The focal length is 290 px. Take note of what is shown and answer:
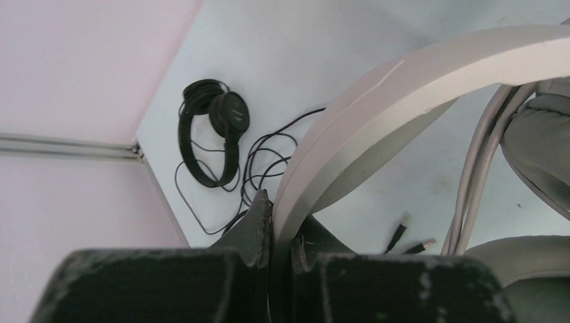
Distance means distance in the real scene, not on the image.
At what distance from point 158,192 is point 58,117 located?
0.816 feet

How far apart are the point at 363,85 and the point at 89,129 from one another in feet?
2.308

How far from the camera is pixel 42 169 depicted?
0.559 metres

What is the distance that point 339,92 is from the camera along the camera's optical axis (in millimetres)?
381

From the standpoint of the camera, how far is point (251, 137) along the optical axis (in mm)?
469

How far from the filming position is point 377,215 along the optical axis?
345 mm

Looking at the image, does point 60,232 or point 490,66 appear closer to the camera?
point 490,66

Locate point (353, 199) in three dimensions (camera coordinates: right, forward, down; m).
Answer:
(0.084, 0.363, 0.047)

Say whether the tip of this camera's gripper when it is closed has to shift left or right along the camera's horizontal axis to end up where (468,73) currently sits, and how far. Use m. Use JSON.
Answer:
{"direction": "right", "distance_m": 0.048}

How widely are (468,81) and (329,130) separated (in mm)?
38

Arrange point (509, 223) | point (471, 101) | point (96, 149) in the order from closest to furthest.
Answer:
point (509, 223)
point (471, 101)
point (96, 149)

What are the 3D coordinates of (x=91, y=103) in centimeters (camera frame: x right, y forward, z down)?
(-40.2, 58.6, -12.1)

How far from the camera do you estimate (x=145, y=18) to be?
530mm

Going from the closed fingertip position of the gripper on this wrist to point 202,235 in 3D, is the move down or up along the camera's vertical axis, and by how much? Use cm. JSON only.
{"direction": "down", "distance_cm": 11.6}

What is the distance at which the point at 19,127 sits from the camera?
21.45 inches

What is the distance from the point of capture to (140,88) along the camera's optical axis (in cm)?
62.4

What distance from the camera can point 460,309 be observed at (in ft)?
0.100

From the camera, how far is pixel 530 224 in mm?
263

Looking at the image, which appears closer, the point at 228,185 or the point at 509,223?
the point at 509,223

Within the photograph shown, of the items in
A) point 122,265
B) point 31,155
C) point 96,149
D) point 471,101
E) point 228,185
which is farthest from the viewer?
point 96,149

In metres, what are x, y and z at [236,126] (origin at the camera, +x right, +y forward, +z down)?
(-0.077, 0.436, -0.054)

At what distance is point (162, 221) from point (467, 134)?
60.4 centimetres

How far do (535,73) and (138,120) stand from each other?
73.7cm

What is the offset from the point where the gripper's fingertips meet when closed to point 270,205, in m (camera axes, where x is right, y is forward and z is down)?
(-0.004, -0.031, 0.000)

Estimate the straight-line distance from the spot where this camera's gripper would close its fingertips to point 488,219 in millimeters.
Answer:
243

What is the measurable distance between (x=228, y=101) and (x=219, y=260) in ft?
1.377

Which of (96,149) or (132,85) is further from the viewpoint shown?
(96,149)
